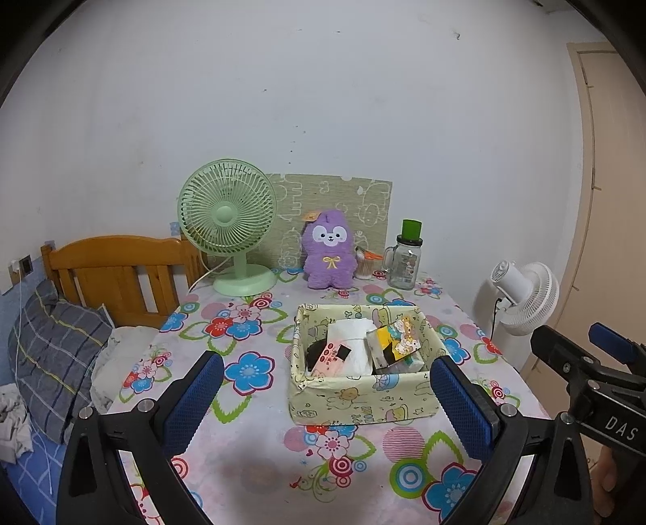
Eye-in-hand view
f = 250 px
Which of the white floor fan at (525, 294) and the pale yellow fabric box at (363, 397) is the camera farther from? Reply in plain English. The white floor fan lies farther out.
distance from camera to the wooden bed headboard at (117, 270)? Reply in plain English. It's about 669 mm away.
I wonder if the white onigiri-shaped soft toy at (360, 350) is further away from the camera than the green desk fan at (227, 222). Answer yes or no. No.
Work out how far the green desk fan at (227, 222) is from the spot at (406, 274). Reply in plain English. 467 mm or so.
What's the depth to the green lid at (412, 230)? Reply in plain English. It's 610 mm away.
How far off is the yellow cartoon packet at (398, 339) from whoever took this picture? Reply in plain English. The depth is 304 mm.
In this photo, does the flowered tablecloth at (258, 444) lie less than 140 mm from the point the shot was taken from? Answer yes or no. No.
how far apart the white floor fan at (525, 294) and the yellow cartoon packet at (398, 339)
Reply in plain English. roughly 699 mm
